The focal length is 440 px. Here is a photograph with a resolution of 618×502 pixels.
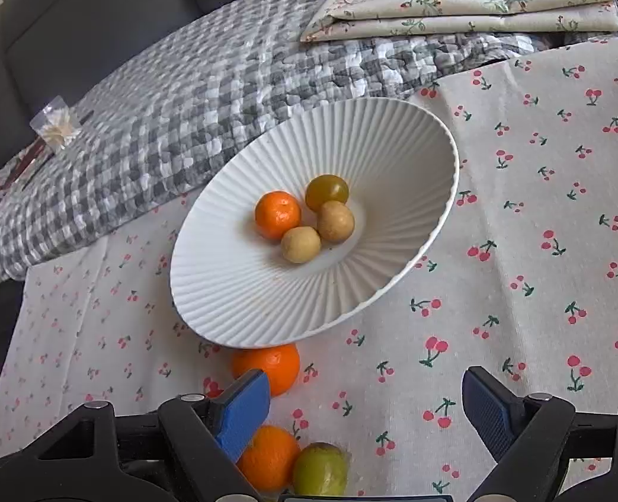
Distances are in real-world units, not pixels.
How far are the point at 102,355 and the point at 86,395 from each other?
0.042m

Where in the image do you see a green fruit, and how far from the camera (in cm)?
(319, 467), 19.7 cm

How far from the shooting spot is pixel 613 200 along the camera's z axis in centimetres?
21.4

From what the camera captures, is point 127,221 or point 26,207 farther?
point 26,207

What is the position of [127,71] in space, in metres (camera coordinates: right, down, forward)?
(-0.375, -0.361, 0.793)

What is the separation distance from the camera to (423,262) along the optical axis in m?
0.266

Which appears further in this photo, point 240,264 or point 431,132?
point 240,264

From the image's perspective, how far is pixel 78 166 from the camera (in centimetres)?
52.1

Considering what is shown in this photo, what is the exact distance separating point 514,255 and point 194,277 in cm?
21.6

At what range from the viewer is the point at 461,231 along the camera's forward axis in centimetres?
26.3

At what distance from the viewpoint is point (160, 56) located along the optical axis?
73.8 cm

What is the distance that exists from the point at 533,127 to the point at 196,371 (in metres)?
0.297

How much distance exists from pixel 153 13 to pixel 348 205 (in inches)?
30.79

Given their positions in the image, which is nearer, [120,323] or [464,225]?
[464,225]

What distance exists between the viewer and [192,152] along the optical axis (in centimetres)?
43.5

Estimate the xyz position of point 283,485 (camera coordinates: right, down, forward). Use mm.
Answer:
(-16, 120, 205)

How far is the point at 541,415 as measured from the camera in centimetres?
7.6

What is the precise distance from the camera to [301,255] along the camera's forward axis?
0.294 m

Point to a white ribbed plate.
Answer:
[247,299]
